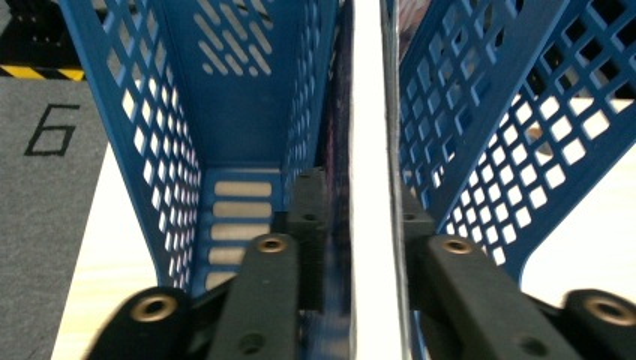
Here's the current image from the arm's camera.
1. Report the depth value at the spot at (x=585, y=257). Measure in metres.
approx. 0.368 metres
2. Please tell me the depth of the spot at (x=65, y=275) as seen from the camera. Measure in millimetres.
approx. 835 millimetres
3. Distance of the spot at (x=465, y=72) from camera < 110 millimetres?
no
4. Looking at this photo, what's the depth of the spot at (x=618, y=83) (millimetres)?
approx. 175 millimetres
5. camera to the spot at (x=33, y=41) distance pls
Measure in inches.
approx. 45.5 inches
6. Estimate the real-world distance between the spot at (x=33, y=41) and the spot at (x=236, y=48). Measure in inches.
approx. 55.1 inches
